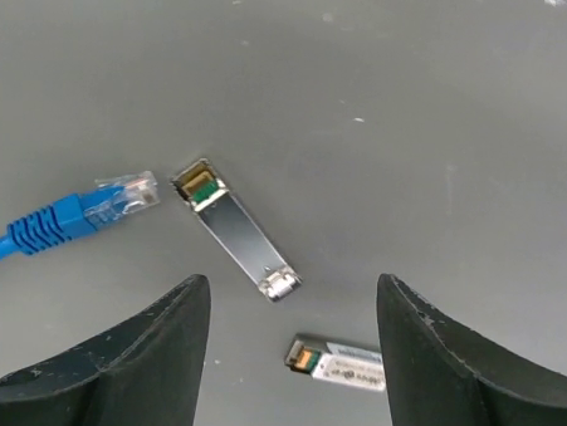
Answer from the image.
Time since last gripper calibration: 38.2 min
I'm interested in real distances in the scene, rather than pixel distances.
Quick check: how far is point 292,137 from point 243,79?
Approximately 1 inch
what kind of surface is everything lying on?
It's a plain grey, flat surface with a few small marks.
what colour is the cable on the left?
The cable is blue.
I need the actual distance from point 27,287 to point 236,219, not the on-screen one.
Approximately 3 inches
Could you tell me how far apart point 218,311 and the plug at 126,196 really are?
Approximately 2 inches
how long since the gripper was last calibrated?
38.2 min
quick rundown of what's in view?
A network cable end with a clear plug comes in from the left, next to a slim metal module lying at an angle. A second module with a white label is lower down, partly hidden by one of the gripper fingers. Two dark fingers show at the bottom corners.
